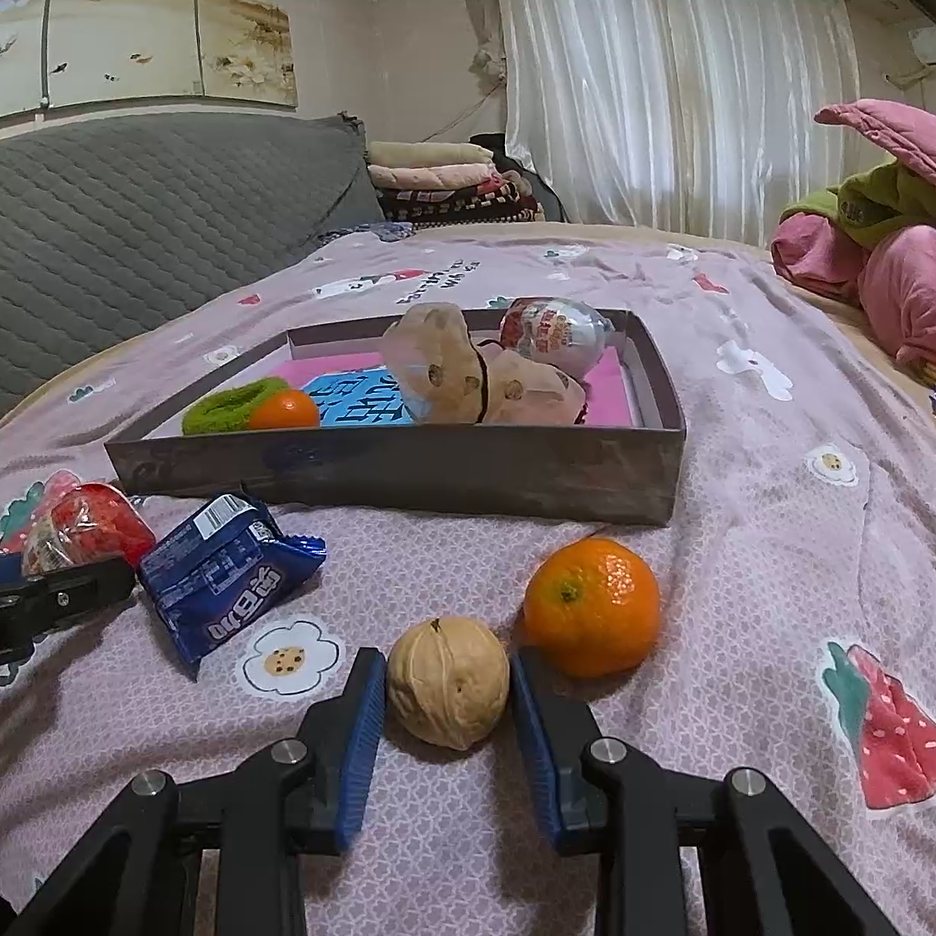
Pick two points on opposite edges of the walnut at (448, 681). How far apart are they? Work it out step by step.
True span ~ 3.3 cm
Opposite edges: (448, 616), (448, 749)
Span in pixels = 749 - 616 = 133 px
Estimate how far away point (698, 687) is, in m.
0.111
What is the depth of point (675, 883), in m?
0.045
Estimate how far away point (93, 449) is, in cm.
32.6
